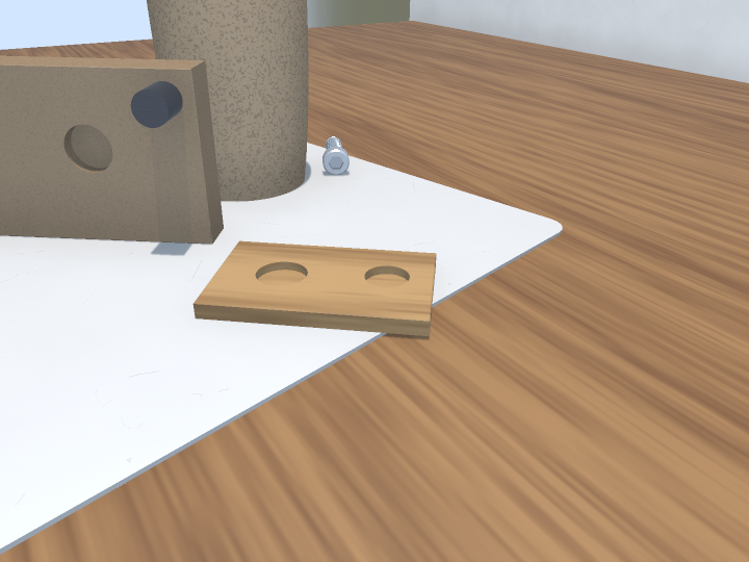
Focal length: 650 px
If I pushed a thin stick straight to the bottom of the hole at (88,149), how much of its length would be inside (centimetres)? 0.7 cm
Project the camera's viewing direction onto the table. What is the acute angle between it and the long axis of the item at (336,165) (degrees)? 6 deg
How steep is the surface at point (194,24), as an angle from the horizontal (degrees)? 90 deg
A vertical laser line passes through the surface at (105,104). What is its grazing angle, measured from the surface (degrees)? 0 deg
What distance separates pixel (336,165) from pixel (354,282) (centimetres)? 17.5 cm
